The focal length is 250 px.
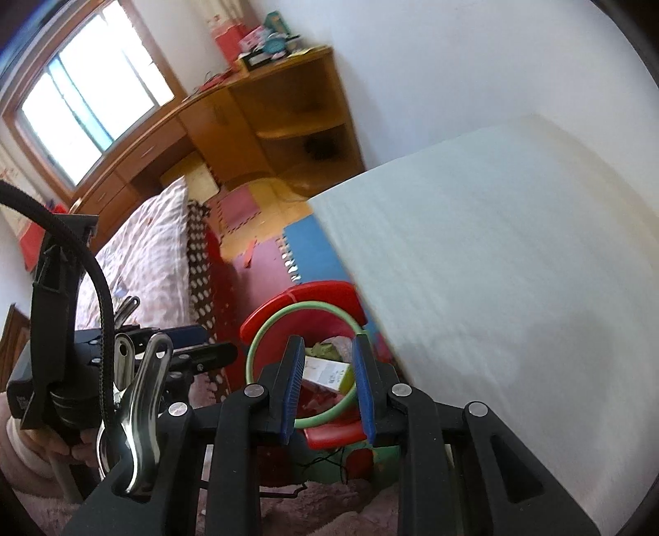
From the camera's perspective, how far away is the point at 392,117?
27.12 inches

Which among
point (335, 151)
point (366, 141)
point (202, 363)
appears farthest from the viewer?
point (335, 151)

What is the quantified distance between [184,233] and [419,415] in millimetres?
1007

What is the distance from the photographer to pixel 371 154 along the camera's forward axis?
1053 millimetres

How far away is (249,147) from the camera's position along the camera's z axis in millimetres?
1388

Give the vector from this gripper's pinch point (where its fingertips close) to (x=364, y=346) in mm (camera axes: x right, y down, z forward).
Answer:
(14, -4, -18)

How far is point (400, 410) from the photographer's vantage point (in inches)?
2.93

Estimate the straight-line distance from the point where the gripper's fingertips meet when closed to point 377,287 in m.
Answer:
0.07

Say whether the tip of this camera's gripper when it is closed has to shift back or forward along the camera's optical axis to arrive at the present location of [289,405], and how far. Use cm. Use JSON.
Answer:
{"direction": "back", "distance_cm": 4.9}

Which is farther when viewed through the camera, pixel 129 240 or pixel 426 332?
pixel 129 240

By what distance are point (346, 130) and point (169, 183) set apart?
162.7 centimetres

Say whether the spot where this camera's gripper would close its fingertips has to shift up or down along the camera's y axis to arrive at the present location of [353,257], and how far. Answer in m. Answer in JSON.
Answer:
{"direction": "up", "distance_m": 0.051}

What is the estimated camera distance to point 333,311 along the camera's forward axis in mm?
495

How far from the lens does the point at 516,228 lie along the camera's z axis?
164 millimetres

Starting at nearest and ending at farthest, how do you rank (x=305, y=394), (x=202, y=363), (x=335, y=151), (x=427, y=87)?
(x=202, y=363)
(x=427, y=87)
(x=305, y=394)
(x=335, y=151)

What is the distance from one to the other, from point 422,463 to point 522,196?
23.5cm

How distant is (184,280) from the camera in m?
0.70

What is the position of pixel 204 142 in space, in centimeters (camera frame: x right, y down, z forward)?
(-86.7, -92.2, 139.8)

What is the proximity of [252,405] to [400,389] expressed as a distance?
0.05 metres

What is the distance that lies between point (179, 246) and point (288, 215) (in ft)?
2.54

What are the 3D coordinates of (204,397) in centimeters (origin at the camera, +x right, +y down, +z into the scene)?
(-31.5, 30.2, 52.1)

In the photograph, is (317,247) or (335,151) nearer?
(317,247)

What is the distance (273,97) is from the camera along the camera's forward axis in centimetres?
108.2

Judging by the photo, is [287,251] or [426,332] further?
[287,251]

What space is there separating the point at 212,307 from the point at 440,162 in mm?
864

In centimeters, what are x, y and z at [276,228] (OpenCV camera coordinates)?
(-31.1, -27.6, 141.5)

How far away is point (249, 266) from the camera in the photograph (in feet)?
4.32
